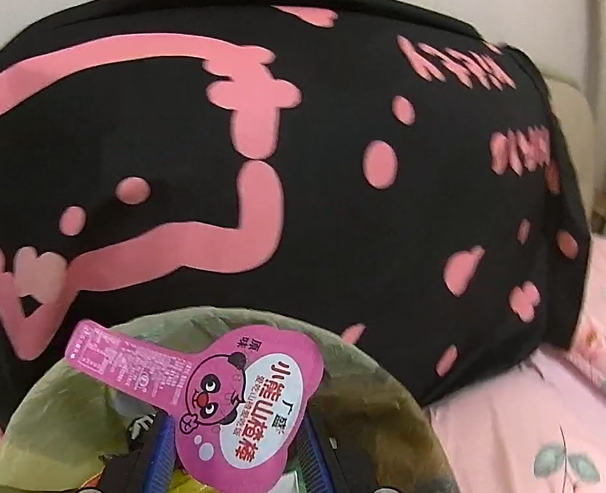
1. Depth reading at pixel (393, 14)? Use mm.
447
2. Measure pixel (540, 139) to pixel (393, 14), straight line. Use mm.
339
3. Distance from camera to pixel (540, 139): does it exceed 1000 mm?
no
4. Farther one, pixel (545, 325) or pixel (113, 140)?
pixel (545, 325)
